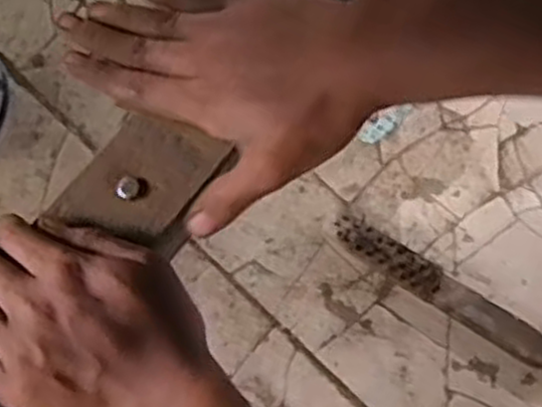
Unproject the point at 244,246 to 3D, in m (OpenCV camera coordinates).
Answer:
(-0.022, 0.038, 0.690)

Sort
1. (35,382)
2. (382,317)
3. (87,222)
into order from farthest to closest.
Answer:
(382,317) → (87,222) → (35,382)

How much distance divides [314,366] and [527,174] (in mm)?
250

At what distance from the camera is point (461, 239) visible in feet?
2.172

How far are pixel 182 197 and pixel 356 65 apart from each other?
130mm

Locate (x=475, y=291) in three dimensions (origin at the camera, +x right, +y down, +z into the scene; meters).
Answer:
(0.170, 0.072, 0.631)

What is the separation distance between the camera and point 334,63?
38.7cm

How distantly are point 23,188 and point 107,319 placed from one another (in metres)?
0.367

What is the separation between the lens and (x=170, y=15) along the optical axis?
18.66 inches

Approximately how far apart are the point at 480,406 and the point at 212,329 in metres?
0.235

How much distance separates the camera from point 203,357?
40.1cm

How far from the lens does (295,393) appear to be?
0.649 meters

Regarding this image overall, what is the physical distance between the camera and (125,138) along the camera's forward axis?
465 mm

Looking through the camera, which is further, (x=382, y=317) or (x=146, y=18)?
(x=382, y=317)

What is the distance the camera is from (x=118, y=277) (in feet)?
1.330

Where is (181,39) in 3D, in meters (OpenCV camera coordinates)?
(-0.049, -0.092, 0.458)

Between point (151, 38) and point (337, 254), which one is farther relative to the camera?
point (337, 254)

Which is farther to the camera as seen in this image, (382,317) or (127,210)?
(382,317)

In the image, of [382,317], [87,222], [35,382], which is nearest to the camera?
[35,382]

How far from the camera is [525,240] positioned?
653 mm

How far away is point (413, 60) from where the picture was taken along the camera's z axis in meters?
0.370

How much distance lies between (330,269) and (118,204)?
0.268m

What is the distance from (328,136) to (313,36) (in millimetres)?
50
